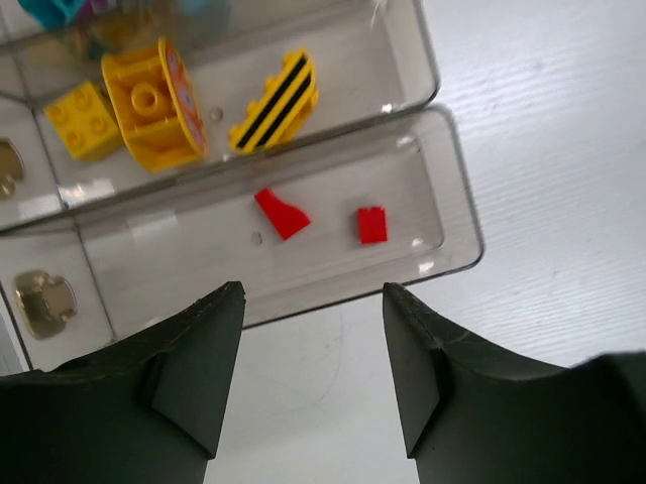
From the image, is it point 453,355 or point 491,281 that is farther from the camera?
point 491,281

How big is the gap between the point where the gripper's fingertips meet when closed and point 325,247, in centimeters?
9.0

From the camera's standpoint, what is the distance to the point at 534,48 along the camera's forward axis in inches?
8.76

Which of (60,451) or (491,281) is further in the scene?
(491,281)

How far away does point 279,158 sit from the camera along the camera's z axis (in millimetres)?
227

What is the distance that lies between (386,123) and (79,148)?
170 millimetres

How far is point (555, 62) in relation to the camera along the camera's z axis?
0.22 meters

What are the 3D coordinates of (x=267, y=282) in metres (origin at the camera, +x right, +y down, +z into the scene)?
(-0.035, 0.021, 0.241)

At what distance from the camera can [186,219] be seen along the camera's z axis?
0.776ft

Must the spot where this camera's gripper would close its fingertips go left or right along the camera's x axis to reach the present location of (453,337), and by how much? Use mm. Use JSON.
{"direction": "right", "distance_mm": 35}

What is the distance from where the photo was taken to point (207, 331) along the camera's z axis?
106 millimetres

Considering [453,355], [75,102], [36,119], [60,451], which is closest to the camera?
[60,451]

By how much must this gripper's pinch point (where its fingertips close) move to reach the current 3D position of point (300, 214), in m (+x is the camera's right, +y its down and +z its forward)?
(-0.009, -0.036, 0.082)

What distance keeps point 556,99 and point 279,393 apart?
243 mm

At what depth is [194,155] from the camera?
204mm

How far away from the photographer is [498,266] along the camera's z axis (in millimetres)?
238

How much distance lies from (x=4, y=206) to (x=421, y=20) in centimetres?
25.0

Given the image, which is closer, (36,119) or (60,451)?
(60,451)

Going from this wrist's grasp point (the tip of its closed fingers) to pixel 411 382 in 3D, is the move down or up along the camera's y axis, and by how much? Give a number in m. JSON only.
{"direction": "down", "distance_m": 0.018}

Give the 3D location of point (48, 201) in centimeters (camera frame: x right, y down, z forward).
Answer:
(-16.2, -2.7, 22.9)

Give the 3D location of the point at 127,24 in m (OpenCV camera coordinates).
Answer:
(-0.094, -0.106, 0.186)

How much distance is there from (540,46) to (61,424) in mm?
270

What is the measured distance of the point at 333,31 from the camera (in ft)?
0.73

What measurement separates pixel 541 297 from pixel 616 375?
23.3 cm

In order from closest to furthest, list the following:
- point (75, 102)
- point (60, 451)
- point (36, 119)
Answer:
point (60, 451), point (75, 102), point (36, 119)

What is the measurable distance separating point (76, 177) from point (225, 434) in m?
0.18

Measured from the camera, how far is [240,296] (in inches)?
5.81
